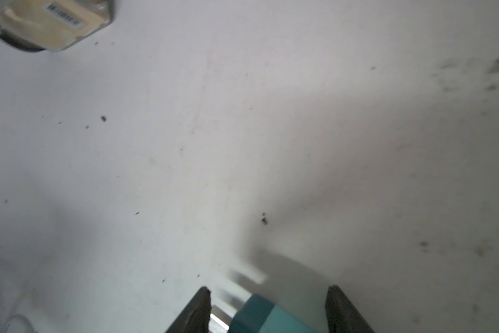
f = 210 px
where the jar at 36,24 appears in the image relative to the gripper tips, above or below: above
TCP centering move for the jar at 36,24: left: 187 mm, up: 117 mm
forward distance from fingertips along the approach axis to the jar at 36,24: 143 mm
